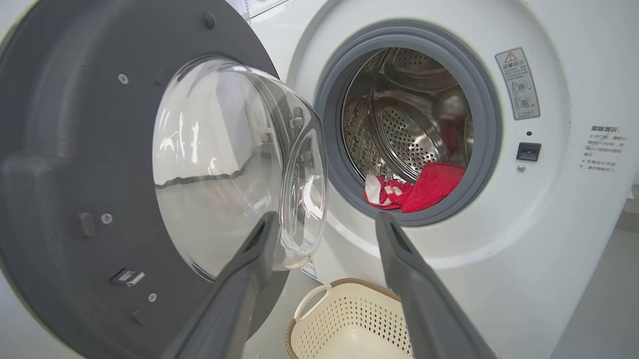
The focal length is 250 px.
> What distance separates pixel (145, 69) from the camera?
That's 19.9 cm.
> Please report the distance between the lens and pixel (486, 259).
That's 36.2 cm.
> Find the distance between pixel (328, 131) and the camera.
52.2 cm from the camera.
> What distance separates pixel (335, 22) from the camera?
The camera is 39.5 cm from pixel (335, 22).
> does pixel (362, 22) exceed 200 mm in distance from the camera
Yes.
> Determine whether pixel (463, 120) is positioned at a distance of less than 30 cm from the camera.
No.
